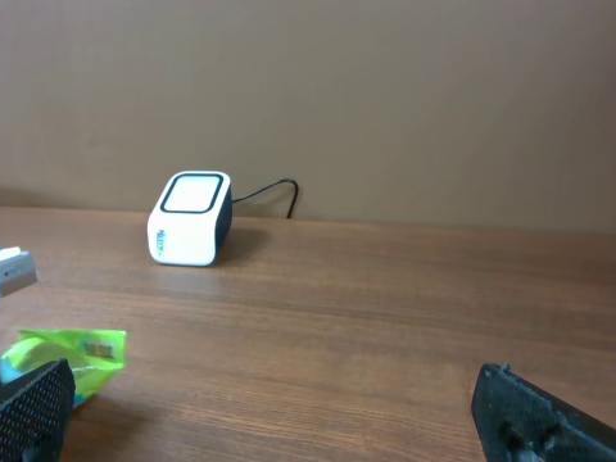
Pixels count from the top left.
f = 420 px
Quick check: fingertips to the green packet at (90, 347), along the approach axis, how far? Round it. 17 cm
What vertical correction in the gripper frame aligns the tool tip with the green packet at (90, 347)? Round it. down by 14 cm
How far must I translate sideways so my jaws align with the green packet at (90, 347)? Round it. left by 14 cm
